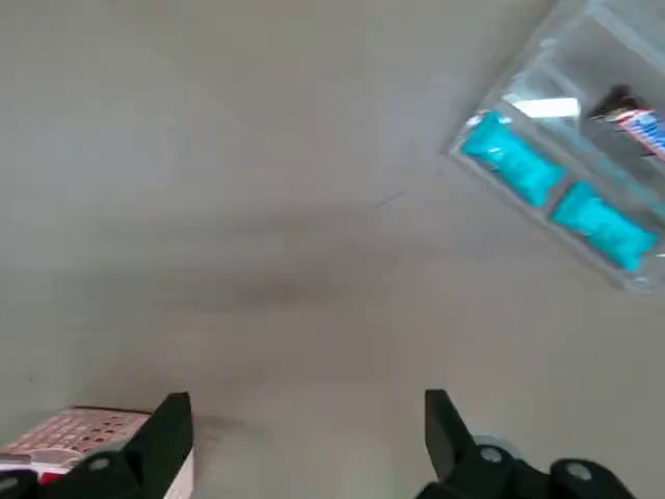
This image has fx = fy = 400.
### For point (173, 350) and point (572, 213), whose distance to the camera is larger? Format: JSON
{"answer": "point (173, 350)"}

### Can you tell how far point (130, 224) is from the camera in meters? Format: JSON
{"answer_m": 0.585}

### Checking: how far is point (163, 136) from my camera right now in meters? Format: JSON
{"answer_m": 0.552}

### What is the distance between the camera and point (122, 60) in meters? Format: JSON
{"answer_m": 0.535}

